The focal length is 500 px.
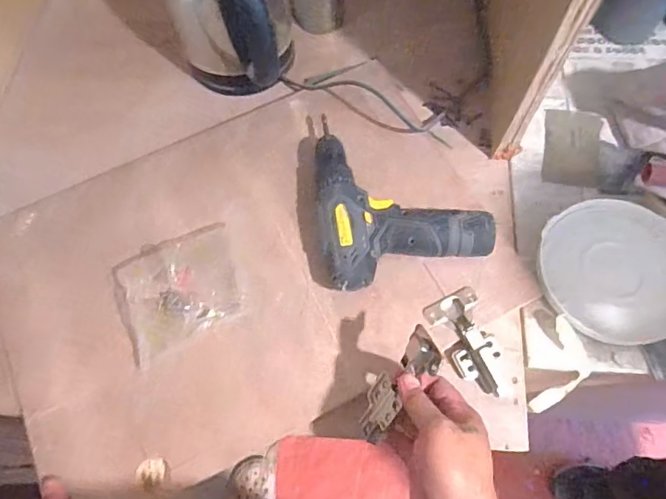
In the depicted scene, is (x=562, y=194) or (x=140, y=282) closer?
(x=140, y=282)

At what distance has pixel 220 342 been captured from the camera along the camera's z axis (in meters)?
0.537

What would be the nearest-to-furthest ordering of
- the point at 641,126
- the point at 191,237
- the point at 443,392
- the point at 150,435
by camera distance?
the point at 443,392, the point at 150,435, the point at 191,237, the point at 641,126

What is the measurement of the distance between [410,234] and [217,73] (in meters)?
0.338

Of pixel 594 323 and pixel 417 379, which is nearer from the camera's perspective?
pixel 417 379

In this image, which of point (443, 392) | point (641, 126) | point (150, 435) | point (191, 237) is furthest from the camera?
point (641, 126)

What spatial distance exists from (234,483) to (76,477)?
0.902 meters

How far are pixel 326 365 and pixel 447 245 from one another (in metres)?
0.183

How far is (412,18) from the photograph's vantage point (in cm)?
66.7

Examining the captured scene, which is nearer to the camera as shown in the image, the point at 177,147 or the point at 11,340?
the point at 11,340

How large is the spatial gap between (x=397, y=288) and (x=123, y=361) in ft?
0.995

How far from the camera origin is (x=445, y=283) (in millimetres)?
557

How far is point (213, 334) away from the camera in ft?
1.762

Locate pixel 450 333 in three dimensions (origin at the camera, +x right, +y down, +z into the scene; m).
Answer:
(0.128, 0.091, 0.541)

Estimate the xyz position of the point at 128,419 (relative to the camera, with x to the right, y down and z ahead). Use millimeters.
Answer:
(-207, 173, 504)

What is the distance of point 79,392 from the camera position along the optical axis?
0.522 m

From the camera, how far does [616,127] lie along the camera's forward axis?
2.143 ft

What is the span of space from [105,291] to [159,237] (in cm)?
8.4

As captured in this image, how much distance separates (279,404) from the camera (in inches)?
20.51

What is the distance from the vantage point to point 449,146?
0.640 metres

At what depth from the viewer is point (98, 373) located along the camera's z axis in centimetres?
52.8

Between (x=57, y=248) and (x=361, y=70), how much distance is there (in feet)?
1.466

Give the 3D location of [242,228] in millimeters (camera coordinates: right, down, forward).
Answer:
(-105, -25, 582)
